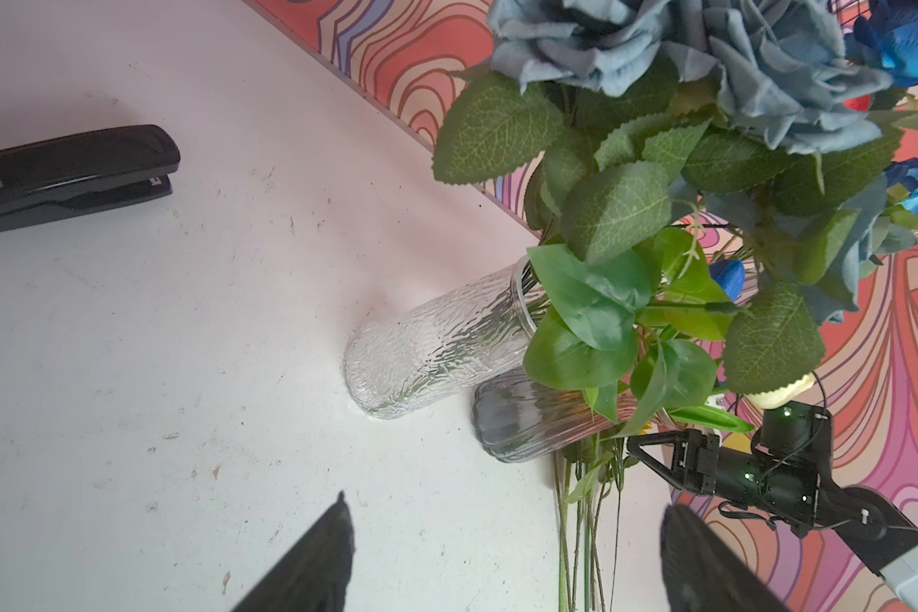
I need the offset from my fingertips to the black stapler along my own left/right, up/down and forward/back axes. 24.5 cm left, 3.9 cm up, 18.1 cm forward
